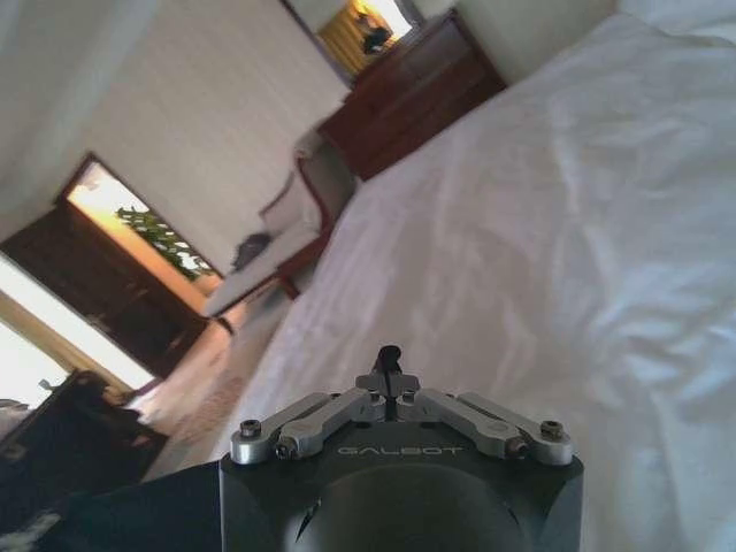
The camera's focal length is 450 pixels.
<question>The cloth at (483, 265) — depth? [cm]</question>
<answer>70.3 cm.</answer>
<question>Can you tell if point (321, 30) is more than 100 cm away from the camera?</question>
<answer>Yes.</answer>
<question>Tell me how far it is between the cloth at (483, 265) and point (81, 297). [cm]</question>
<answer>474.3 cm.</answer>
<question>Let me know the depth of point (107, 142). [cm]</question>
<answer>409.5 cm.</answer>
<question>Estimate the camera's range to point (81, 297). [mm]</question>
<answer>4406 mm.</answer>
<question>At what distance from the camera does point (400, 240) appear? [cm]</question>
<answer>100.1 cm.</answer>
